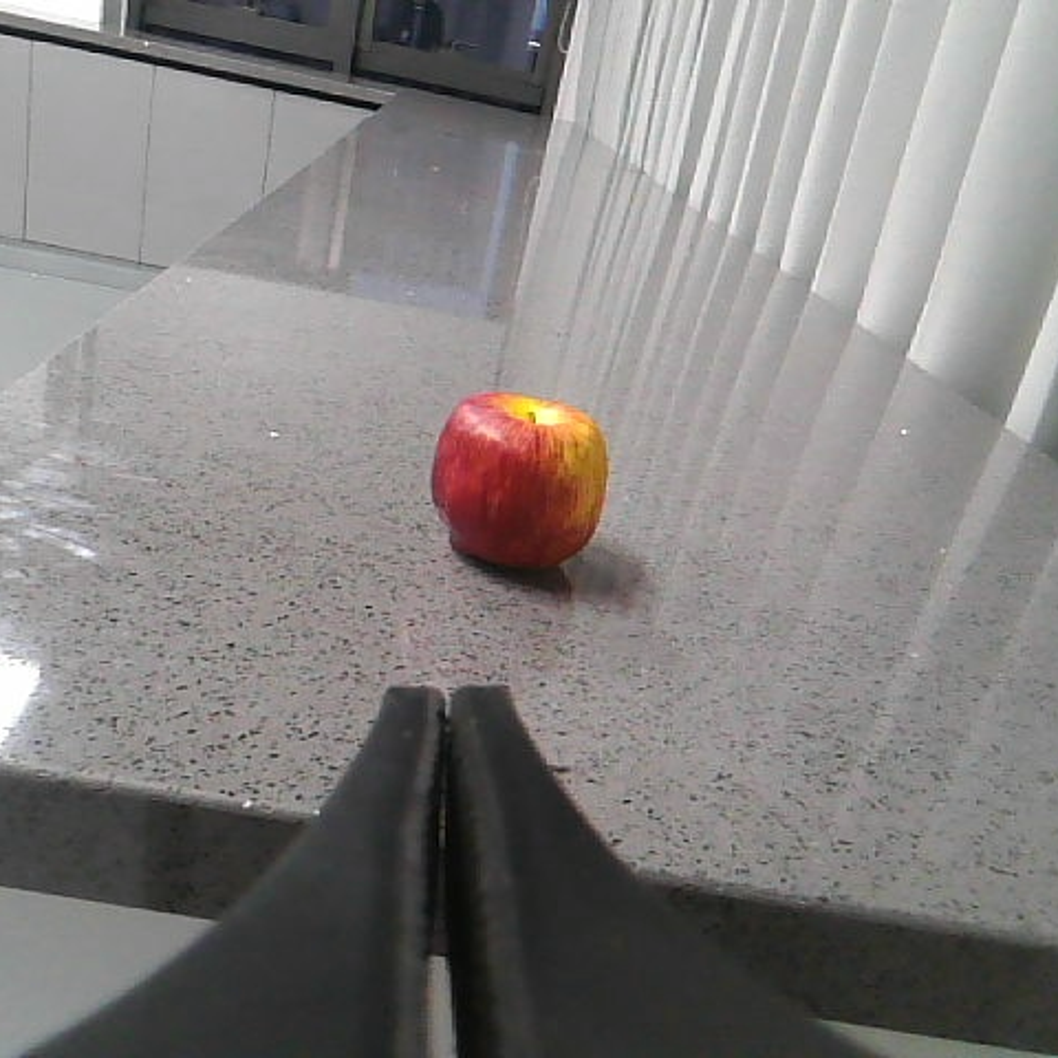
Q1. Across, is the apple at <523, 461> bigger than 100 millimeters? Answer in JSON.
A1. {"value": false}

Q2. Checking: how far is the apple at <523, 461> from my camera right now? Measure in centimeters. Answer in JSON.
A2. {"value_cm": 41.6}

